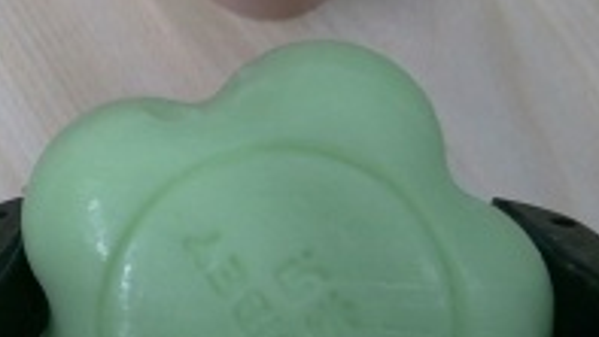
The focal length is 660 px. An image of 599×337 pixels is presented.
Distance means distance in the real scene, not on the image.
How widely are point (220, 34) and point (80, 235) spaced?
103mm

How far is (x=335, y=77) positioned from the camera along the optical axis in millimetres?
74

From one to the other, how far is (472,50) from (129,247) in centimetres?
12.7

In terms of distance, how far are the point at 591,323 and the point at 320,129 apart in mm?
38

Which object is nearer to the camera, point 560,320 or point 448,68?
point 560,320

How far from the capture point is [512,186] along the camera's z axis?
17.1 cm

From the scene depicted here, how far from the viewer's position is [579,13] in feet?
0.58

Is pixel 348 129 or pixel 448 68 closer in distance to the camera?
pixel 348 129

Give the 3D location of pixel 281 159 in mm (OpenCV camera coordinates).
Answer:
(-2, -1, 69)

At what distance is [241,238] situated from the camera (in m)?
0.07

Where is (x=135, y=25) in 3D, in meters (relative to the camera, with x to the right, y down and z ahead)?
(-0.040, -0.035, 0.159)

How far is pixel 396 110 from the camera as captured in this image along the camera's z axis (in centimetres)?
7.5

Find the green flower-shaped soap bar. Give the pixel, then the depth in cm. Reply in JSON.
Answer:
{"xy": [275, 311], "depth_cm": 6.7}

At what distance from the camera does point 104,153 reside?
69 mm

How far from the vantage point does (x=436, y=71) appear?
17.1 centimetres

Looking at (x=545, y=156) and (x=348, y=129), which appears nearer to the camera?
(x=348, y=129)

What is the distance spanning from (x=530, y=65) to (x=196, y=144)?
4.99 inches

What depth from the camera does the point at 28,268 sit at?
0.08 metres
